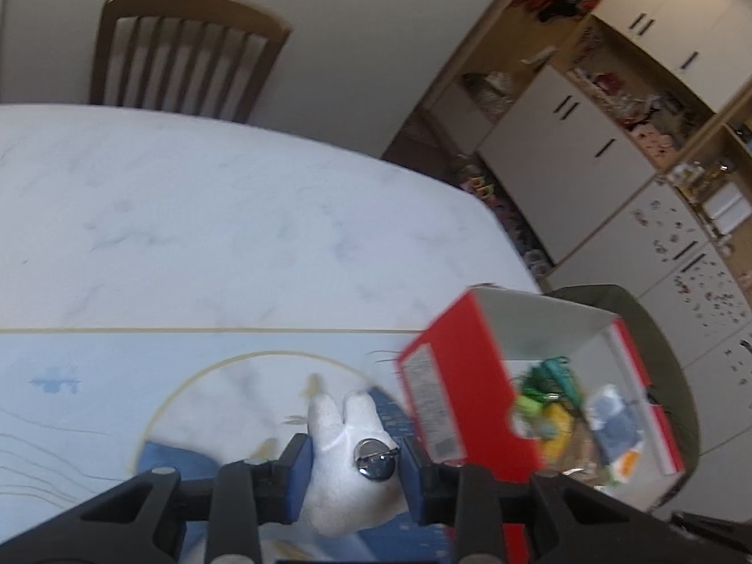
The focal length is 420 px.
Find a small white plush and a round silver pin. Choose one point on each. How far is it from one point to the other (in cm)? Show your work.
Small white plush: pixel (344, 503), depth ≈ 14.4 cm
Round silver pin: pixel (375, 461), depth ≈ 14.4 cm
Offset across the image ≈ 1.9 cm
Depth offset = 14.4 - 14.4 = 0.0 cm
Distance = sqrt(offset across the image^2 + depth offset^2) = sqrt(1.9^2 + 0.0^2) = 1.9 cm
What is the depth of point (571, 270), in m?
2.007
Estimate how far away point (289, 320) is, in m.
0.348
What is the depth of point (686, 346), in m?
1.478
